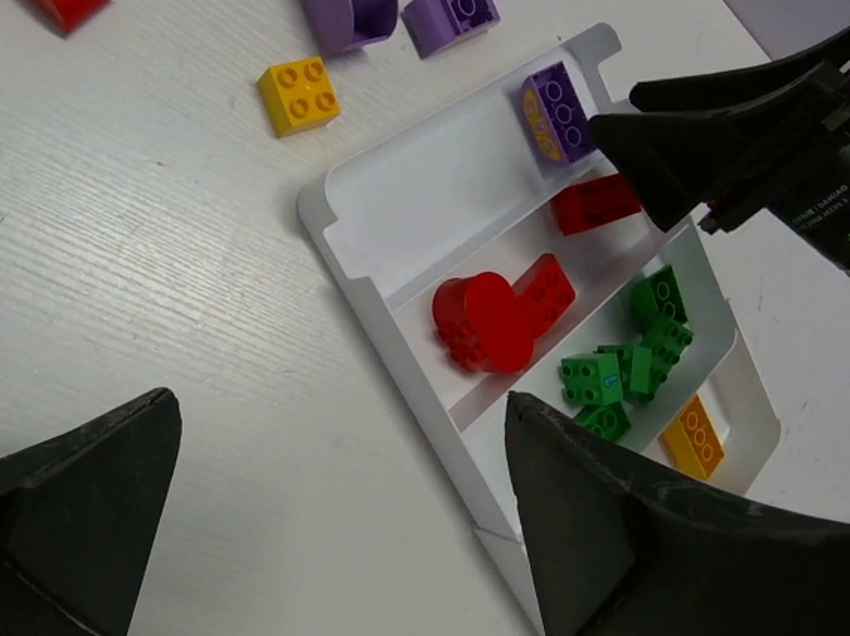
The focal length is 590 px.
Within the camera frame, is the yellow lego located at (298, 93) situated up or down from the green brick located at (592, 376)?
up
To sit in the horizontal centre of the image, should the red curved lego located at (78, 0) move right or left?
right
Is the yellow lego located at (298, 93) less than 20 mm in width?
no
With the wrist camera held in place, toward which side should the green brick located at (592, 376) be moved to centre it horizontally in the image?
left
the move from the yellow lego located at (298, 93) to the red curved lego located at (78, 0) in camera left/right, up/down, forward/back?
left by 92 mm, up by 22 mm and back by 47 mm
